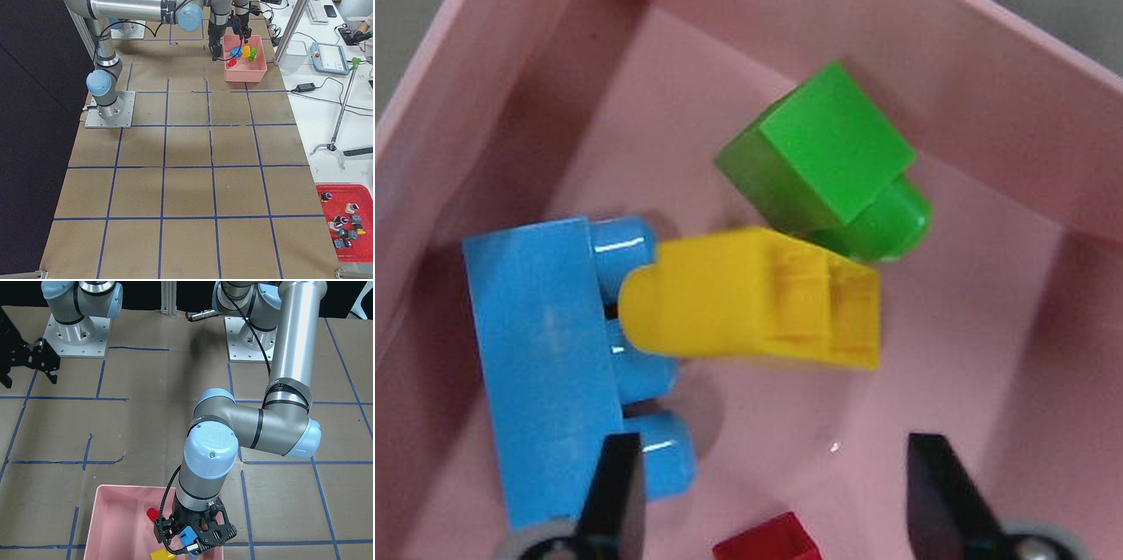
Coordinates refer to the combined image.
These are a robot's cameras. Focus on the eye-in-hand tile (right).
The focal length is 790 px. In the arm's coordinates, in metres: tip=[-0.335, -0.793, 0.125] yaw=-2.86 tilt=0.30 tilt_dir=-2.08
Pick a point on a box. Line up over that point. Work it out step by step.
Box: at (396, 199)
Going straight down, the gripper lands at: (687, 383)
Offset right in the image ≈ -0.084 m
Offset up in the image ≈ 0.060 m
Image right, in the arm's axes = (cos(yaw), sin(yaw)) = (cos(-2.86), sin(-2.86)) = (-0.961, -0.278)
Image up, in the arm's axes = (-sin(yaw), cos(yaw)) = (0.278, -0.961)
Move = offset right × image right + offset up × image up = -0.084 × (-0.961, -0.278) + 0.060 × (0.278, -0.961) = (0.097, -0.034) m
New position = tip + move = (-0.335, -0.793) + (0.097, -0.034) = (-0.238, -0.827) m
Distance to move = √(0.097² + (-0.034)²) = 0.103 m
Lined up already (within 0.02 m)? 0.103 ≥ 0.02, so no
